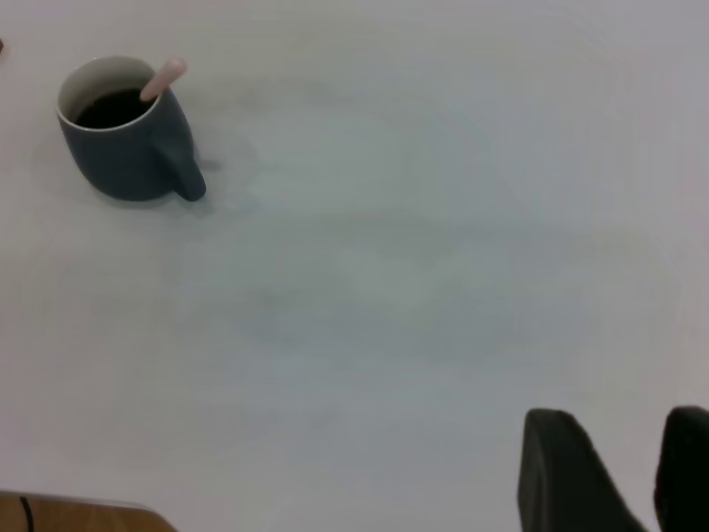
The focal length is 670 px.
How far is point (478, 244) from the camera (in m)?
0.556
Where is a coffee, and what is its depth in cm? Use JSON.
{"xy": [114, 110], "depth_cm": 54.5}
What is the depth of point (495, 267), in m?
0.545
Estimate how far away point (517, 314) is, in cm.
52.5
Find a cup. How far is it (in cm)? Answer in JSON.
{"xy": [139, 160], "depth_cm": 52.8}
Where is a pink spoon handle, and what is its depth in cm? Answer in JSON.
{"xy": [173, 72], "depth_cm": 50.8}
